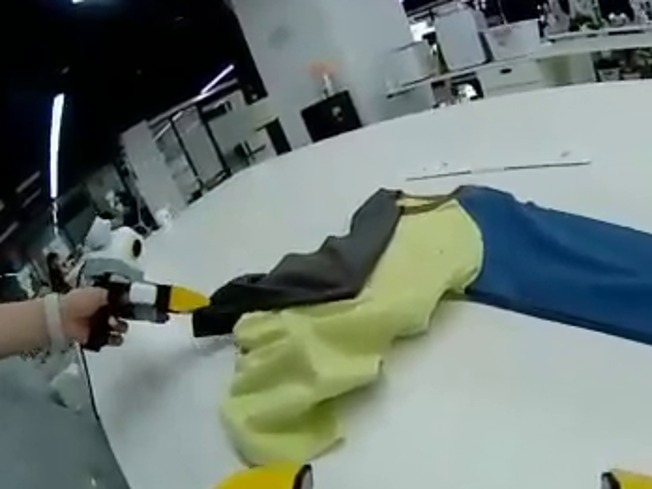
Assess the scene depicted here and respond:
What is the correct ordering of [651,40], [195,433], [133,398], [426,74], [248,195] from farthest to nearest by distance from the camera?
[426,74] → [651,40] → [248,195] → [133,398] → [195,433]

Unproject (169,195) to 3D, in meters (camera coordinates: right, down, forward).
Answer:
(-2.465, -0.771, 5.776)

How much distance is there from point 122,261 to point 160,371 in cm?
14.0

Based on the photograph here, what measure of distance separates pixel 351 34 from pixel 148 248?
7.352 feet

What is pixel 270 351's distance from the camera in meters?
0.33

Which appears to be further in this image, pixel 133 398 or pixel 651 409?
pixel 133 398

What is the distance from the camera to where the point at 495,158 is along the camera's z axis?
1.785 feet

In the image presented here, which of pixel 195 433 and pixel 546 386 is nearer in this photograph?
pixel 546 386

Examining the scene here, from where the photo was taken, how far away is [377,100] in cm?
292.1

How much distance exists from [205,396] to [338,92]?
2851 mm

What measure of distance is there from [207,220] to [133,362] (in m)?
0.74

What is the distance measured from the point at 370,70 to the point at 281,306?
2909mm

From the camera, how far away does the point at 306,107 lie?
9.534ft

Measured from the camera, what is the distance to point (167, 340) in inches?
21.03

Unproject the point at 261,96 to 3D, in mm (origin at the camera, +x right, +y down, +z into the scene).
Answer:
(-656, -1333, 3429)

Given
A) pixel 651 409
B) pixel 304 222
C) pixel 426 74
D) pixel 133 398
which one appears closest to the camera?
pixel 651 409

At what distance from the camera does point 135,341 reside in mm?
604

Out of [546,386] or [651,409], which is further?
[546,386]

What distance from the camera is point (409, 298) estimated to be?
28.5cm

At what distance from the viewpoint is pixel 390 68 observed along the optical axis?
2682 millimetres

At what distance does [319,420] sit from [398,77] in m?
2.81

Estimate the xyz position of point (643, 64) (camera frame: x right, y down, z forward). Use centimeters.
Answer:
(335.0, -223.7, 307.7)

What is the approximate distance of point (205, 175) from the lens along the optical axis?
5.90m
